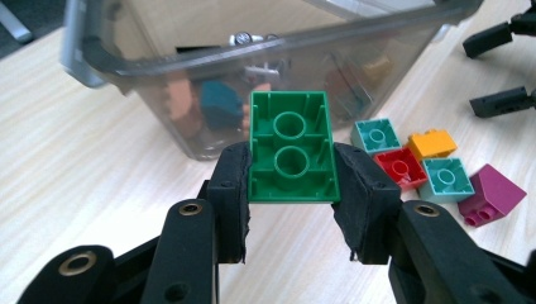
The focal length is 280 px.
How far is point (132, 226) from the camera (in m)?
0.223
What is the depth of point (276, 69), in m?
0.160
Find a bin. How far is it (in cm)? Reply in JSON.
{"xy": [192, 60], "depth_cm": 13.3}
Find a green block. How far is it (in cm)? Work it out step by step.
Location: (295, 184)
Endpoints: (250, 146), (331, 146)
Size in pixels = 331 - 250 = 81 px
True size ≈ 3.0 cm
Depth = focal length · true size / size in pixels = 280 · 3.0 / 81 = 10.4 cm
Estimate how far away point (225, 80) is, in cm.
15.8
